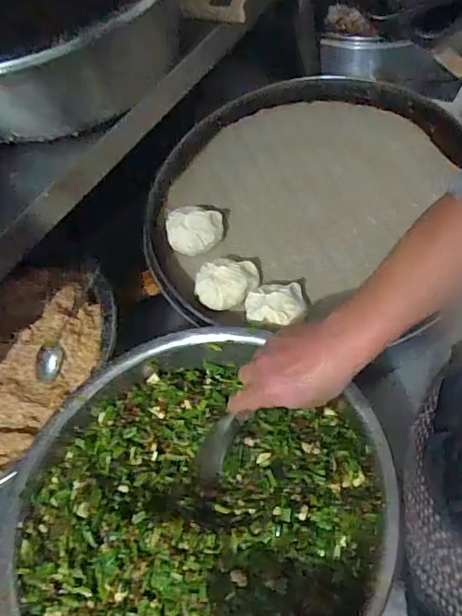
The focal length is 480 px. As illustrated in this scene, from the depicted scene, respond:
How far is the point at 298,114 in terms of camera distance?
33.99 inches

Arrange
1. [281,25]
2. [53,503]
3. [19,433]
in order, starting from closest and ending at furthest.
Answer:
[53,503], [19,433], [281,25]

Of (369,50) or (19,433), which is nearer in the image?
(19,433)

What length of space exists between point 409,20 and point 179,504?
86.1cm

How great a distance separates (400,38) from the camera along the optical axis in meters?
0.896

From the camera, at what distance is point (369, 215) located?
28.08 inches

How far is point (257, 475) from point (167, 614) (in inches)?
5.95

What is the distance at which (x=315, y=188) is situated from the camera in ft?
2.560

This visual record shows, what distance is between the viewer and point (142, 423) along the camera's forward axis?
0.604m

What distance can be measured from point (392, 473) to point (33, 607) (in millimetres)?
364

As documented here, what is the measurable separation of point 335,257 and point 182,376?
272 millimetres

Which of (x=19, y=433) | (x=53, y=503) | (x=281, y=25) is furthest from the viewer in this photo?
(x=281, y=25)

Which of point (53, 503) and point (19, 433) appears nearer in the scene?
point (53, 503)

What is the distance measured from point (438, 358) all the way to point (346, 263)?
0.187 meters

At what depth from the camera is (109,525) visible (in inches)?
20.74

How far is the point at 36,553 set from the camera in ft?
1.732

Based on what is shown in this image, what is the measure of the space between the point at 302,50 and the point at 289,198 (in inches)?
13.75

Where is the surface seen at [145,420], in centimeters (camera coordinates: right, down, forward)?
(-8.9, 13.3, 60.5)

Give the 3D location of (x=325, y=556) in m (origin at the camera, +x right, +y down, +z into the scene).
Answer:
(0.098, 0.239, 0.454)

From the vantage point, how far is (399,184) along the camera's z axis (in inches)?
28.92

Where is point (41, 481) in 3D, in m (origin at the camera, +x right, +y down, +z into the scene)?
(-0.192, 0.188, 0.575)

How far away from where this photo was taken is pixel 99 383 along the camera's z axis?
600 millimetres
